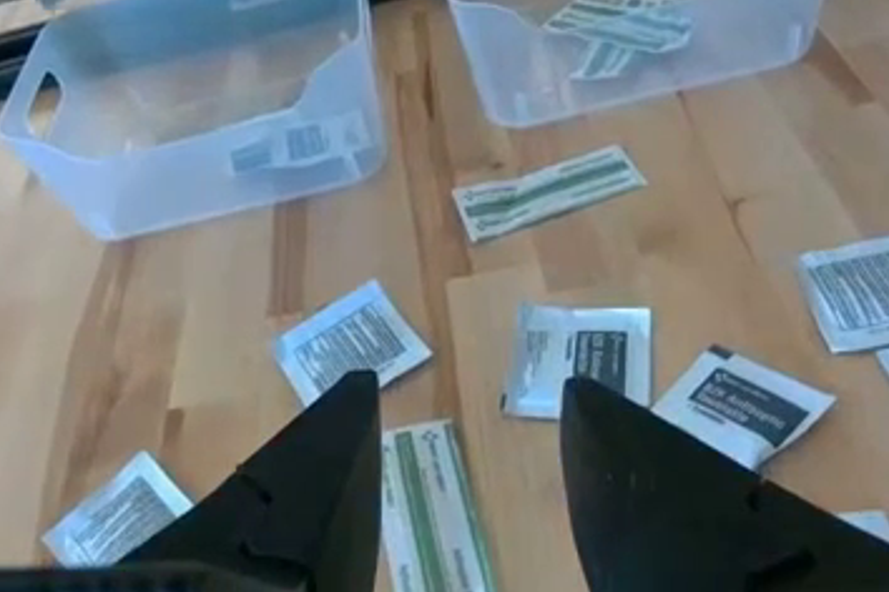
Question: Distance of the green-and-white strip at column 443, row 585 from the gripper fingertips (inches)? Format: JSON
Answer: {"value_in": 7.5}

Question: Approach-axis distance from fingertips to the green strip at column 423, row 523, please. (Unit: inches) Format: JSON
Answer: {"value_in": 5.9}

Question: what in-plane offset gets the end effector aligned with the green strip at column 423, row 523 in the wrist cam view
(Unit: inches) Format: JSON Use signs: + is right and down.
Answer: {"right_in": -0.1, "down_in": 5.2}

